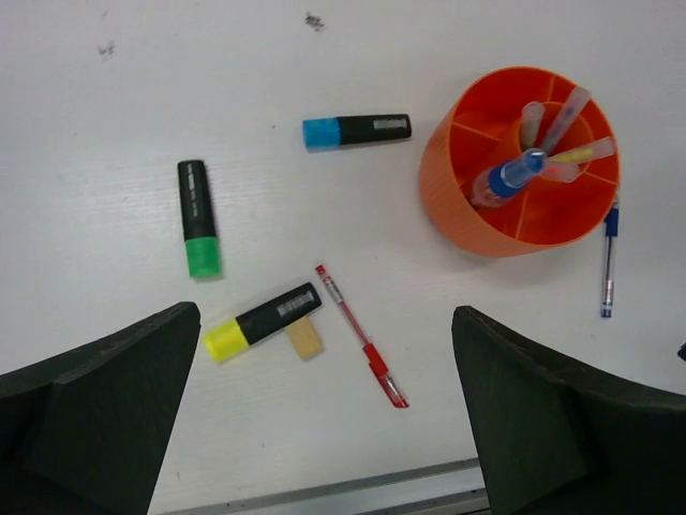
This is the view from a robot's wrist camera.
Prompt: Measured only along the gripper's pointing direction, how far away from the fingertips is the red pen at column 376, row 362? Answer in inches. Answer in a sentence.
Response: The along-axis distance from the fingertips to the red pen at column 376, row 362 works out to 3.5 in.

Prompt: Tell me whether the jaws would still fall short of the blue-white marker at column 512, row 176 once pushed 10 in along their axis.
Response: No.

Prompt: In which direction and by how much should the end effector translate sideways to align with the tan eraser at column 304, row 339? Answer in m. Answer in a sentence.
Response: The off-center distance of the tan eraser at column 304, row 339 from the gripper centerline is 0.024 m to the left.

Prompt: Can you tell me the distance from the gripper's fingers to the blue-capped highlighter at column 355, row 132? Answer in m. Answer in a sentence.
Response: The gap from the gripper tips to the blue-capped highlighter at column 355, row 132 is around 0.280 m.

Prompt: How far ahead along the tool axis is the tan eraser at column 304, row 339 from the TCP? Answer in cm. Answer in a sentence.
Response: In the pointing direction, the distance still to close between the jaws and the tan eraser at column 304, row 339 is 9.8 cm.

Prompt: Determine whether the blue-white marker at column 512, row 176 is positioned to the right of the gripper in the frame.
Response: Yes.

